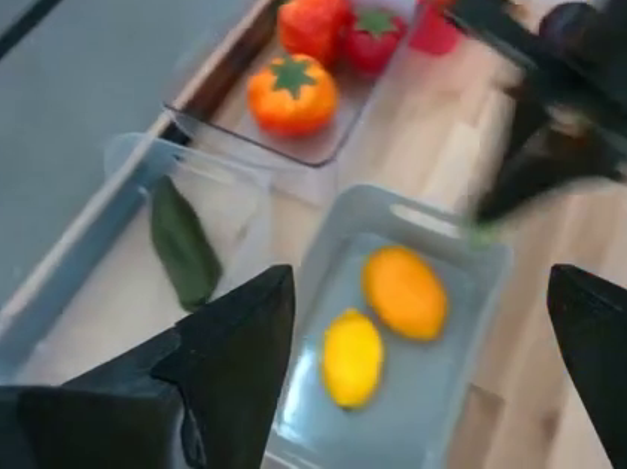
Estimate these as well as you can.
Prompt: Suppose someone at the camera is told the yellow fruit at pixel (407,298) is rightward of the orange pepper at pixel (291,90). Were they told the truth?
Response: yes

Prompt: Which piece, left or right, would the yellow fruit at pixel (407,298) land in if the picture were sliced top to bottom at a point between the yellow fruit at pixel (407,298) and the orange pepper at pixel (291,90)?
Response: right

